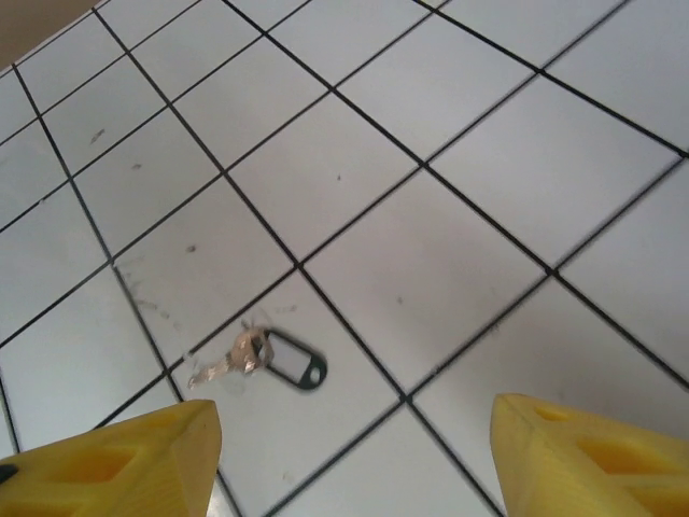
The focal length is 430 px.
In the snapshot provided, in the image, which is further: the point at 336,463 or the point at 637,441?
the point at 336,463

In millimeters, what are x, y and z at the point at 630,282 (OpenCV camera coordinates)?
(142, 10, 209)

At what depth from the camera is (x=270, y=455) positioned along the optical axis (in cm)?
21.7

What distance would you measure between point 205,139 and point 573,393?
0.292m

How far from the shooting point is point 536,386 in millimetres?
201

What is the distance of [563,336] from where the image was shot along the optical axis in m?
0.207

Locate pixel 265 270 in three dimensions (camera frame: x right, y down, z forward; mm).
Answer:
(-49, 5, 263)

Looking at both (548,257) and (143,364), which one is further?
(143,364)

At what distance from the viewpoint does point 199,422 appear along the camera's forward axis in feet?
0.274

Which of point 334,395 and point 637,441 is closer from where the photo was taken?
point 637,441

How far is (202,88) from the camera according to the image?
34.8 cm

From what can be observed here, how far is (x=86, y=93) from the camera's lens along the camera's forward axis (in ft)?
1.268

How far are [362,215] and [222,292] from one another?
9.9cm

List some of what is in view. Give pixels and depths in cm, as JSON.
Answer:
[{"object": "table", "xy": [431, 269], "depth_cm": 23.7}, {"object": "keys", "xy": [259, 361], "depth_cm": 23.8}]

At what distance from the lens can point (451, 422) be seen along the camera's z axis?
8.00 inches

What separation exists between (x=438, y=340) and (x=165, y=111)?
0.287 meters

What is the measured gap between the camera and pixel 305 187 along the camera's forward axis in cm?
28.1

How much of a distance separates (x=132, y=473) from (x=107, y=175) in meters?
0.329
